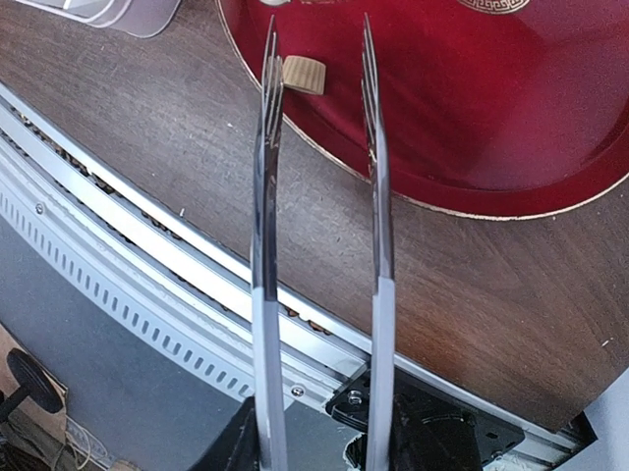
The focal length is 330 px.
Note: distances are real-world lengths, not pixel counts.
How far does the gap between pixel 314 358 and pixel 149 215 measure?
0.531 feet

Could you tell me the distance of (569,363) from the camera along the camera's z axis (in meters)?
0.217

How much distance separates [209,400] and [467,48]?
339mm

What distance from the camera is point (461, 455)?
192 mm

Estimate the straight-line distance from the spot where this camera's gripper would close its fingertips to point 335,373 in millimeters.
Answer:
164

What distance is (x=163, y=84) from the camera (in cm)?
18.4

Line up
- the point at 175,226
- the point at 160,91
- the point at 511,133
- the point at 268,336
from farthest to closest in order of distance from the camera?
the point at 175,226 > the point at 160,91 > the point at 511,133 > the point at 268,336

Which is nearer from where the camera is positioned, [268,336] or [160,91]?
[268,336]

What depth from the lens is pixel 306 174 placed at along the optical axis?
0.194 metres

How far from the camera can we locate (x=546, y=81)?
0.150 metres

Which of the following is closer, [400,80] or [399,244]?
[400,80]

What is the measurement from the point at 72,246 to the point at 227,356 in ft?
0.546

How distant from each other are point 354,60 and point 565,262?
0.193 metres

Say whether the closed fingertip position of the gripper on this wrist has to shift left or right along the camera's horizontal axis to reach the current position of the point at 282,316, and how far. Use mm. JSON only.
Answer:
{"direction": "left", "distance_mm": 28}

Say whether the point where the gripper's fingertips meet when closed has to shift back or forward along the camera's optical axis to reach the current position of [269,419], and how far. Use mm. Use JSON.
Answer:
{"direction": "back", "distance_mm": 21}

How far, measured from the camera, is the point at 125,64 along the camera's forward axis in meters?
0.181

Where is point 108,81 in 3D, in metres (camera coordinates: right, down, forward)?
(-0.149, -0.107, 0.187)

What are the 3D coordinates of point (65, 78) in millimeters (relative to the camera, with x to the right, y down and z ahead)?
(-198, -121, 188)

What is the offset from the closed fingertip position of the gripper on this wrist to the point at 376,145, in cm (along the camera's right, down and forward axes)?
(1.7, -8.2, 1.0)

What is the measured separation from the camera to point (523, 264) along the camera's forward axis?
195 mm

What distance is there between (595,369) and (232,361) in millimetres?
329

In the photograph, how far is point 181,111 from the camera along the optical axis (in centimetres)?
18.9

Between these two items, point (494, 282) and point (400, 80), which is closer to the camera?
point (400, 80)

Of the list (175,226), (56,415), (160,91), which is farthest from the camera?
(56,415)

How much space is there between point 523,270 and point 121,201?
0.291 m

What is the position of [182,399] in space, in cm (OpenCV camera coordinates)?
(-13.4, 16.3, 27.9)

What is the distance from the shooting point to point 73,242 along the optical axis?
23.3 cm
